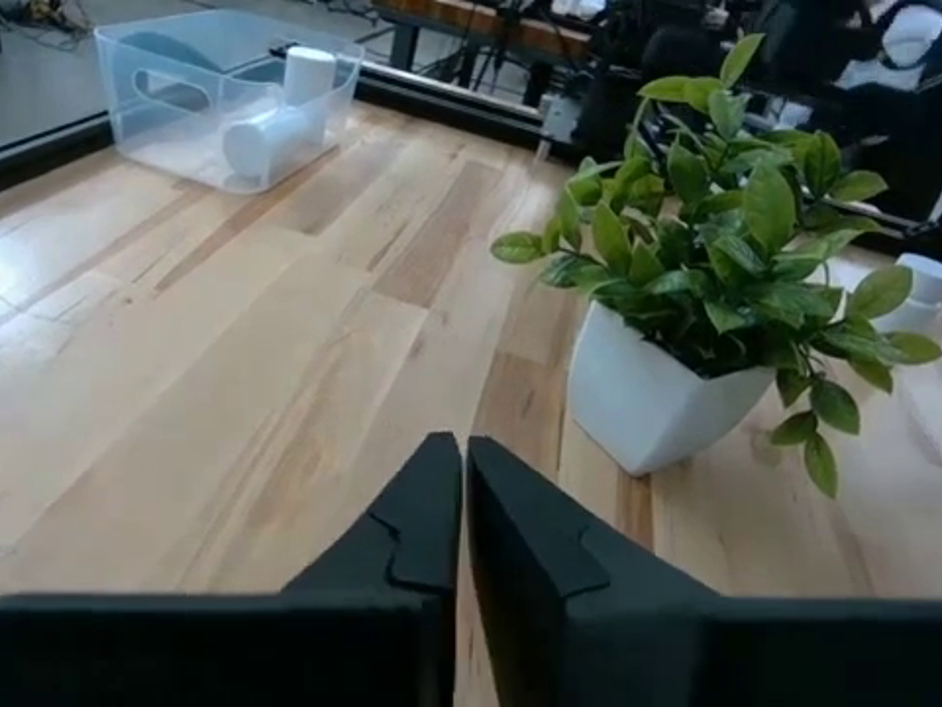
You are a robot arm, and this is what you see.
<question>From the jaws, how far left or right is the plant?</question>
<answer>0.097 meters to the right</answer>
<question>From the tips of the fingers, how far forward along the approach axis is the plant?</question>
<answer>0.122 meters</answer>
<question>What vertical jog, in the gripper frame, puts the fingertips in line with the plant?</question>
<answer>0.014 meters up</answer>
